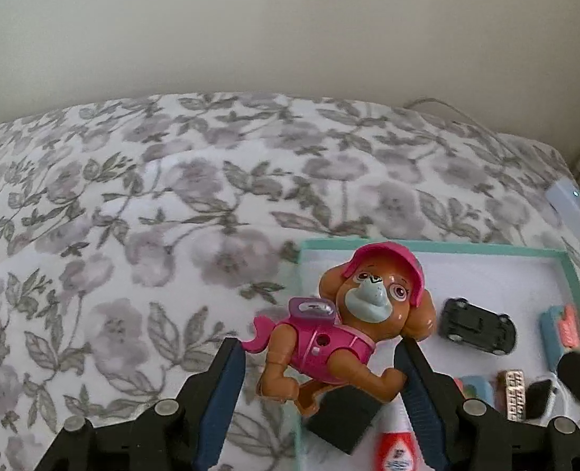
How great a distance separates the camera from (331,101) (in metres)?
0.44

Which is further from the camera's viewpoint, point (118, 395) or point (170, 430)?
point (118, 395)

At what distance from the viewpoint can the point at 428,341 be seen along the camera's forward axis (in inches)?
9.41

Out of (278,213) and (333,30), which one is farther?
(333,30)

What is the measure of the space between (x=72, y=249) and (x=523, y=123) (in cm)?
68.4

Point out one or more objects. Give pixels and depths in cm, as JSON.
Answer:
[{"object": "teal-rimmed tray", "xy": [577, 291], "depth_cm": 23.6}, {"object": "black toy car", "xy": [477, 325], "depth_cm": 21.9}, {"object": "red bottle", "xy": [395, 462], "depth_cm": 16.9}, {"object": "toy puppy", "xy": [344, 325], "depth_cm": 11.0}]

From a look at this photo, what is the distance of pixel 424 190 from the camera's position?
13.43 inches

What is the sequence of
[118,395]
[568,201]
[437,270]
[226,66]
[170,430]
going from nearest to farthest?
[170,430] < [118,395] < [437,270] < [568,201] < [226,66]

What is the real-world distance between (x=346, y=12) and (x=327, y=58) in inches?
3.05

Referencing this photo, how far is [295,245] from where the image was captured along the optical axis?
0.29 metres

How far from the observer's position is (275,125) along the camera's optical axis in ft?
1.33

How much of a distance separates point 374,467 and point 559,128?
1.996 ft

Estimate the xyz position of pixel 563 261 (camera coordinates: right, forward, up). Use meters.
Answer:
(0.297, 0.261, -0.022)

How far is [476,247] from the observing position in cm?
26.3

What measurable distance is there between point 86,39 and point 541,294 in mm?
751

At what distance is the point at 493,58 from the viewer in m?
0.37

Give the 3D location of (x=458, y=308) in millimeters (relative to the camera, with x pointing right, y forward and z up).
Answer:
(133, 229, -57)

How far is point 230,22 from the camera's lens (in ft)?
1.29
